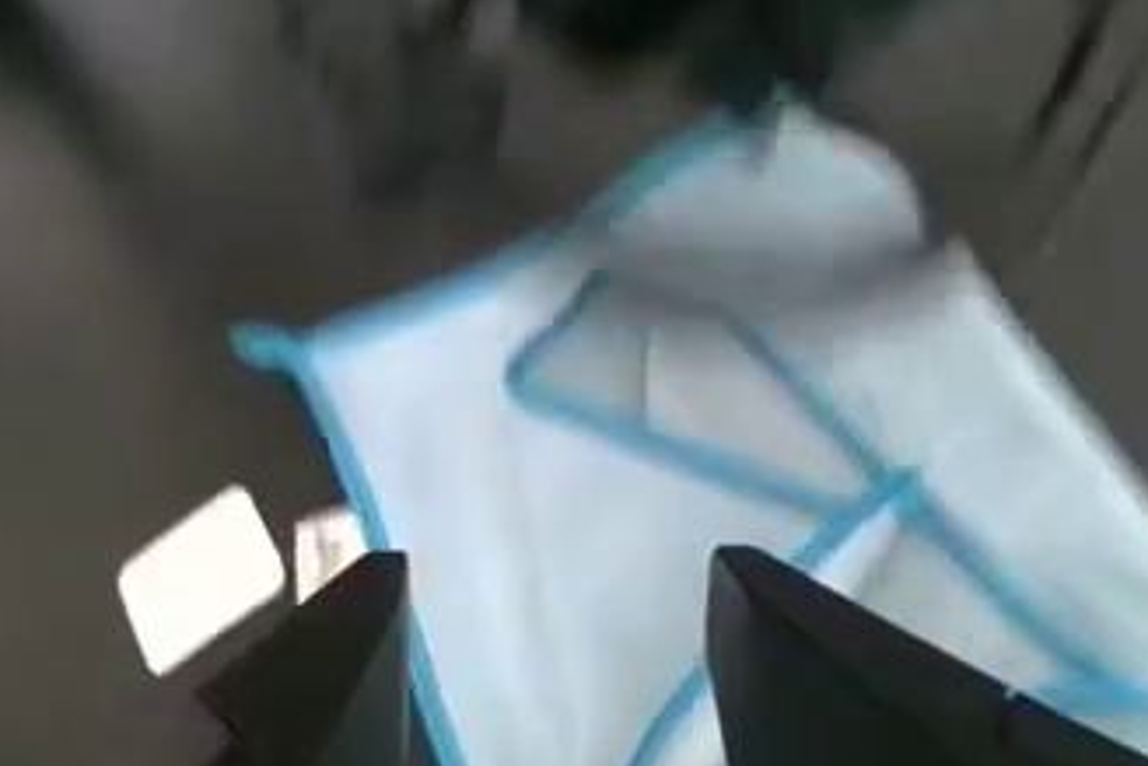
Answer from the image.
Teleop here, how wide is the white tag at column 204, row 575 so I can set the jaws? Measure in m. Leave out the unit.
0.049
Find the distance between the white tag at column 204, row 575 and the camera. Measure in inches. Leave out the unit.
13.1
